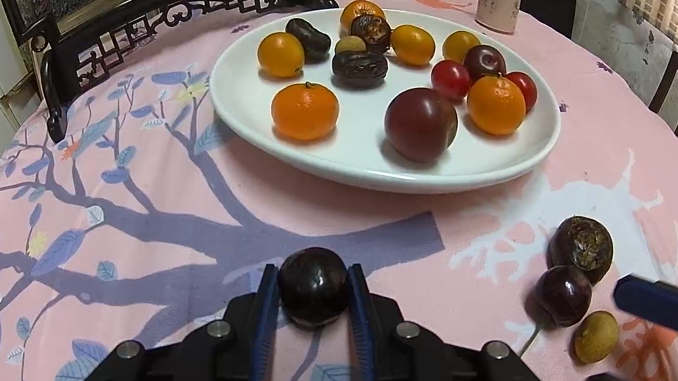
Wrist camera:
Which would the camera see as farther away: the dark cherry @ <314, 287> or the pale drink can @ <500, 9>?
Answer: The pale drink can.
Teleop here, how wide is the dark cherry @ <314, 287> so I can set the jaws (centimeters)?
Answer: 2.6 cm.
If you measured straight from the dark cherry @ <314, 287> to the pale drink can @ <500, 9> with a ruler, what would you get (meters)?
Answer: 0.444 m.
